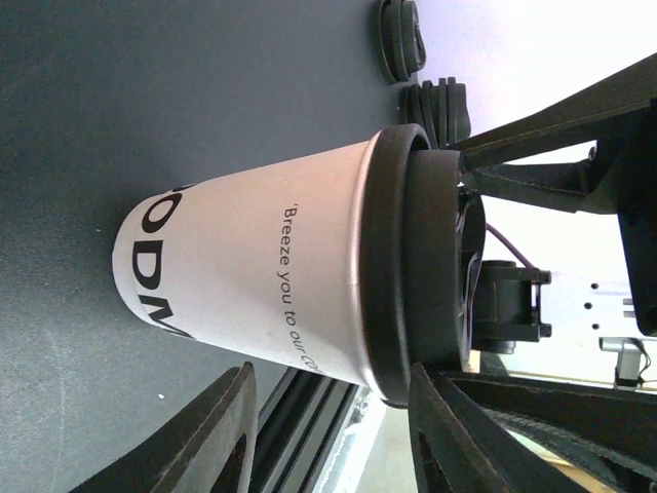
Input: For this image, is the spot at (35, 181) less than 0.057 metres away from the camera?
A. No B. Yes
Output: A
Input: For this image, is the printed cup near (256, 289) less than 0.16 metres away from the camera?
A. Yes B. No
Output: A
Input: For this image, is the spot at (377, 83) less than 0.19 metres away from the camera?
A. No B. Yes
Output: A
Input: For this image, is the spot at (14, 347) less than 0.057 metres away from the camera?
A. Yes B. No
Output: B
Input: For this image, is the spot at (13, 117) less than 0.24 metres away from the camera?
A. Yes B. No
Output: A
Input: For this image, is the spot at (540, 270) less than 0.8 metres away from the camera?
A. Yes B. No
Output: A
